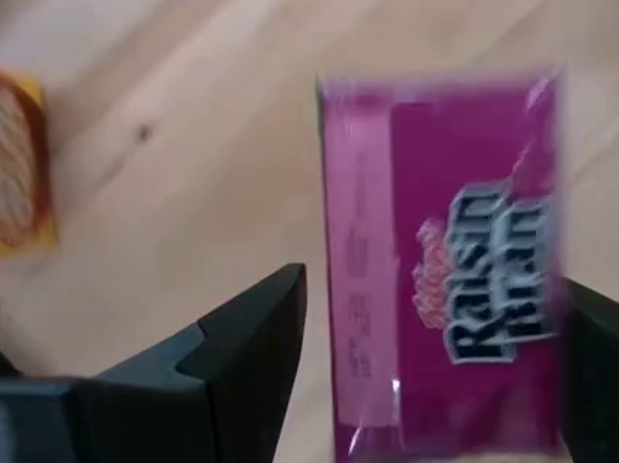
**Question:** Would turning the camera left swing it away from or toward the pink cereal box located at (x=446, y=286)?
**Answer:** away from

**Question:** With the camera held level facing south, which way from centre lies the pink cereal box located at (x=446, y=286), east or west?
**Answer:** west

